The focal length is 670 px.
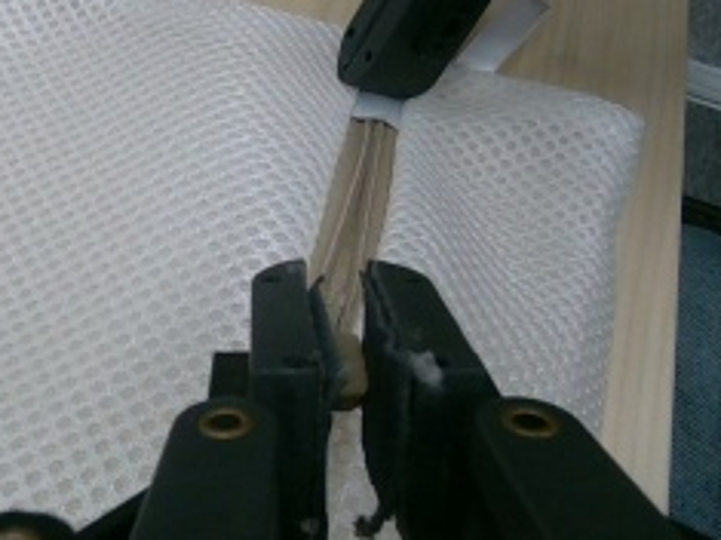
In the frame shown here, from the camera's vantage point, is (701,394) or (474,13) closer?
(474,13)

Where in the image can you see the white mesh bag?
[13,164]

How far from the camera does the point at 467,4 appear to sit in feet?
0.538

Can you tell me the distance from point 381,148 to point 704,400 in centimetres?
14.1

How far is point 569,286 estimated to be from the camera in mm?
174

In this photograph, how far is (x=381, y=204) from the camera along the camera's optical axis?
0.555ft

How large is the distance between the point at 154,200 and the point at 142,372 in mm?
45

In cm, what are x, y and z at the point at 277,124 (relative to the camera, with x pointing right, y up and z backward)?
(-2.3, 3.9, -17.8)

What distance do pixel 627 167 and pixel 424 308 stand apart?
11.8cm

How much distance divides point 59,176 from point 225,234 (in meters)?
0.045

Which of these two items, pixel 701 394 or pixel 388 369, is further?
pixel 701 394

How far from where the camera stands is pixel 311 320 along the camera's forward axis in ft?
0.292

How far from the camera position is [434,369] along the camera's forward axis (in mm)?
76

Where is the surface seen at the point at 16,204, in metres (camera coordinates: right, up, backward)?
(-0.084, 0.016, -0.154)

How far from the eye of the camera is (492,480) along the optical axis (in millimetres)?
65

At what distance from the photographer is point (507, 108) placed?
186mm

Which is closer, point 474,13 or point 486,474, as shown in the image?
point 486,474

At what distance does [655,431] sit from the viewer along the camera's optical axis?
16.4 cm
